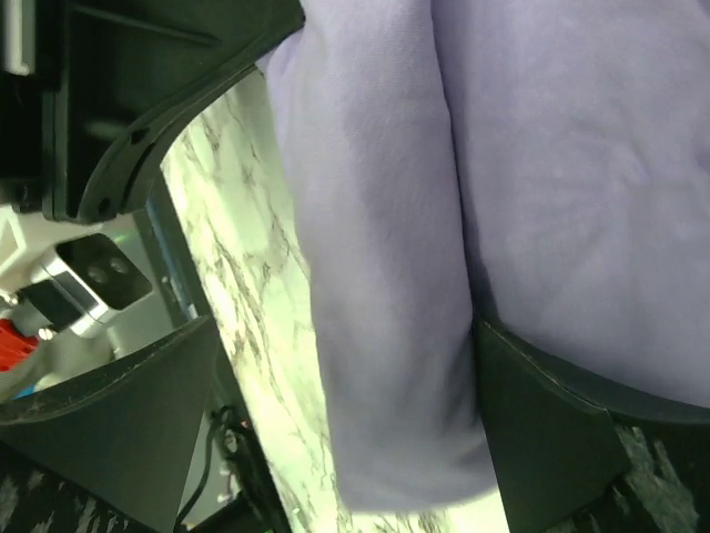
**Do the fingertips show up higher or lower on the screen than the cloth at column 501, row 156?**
lower

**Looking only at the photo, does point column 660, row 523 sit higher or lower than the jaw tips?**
lower

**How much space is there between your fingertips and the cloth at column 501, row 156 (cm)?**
7.6

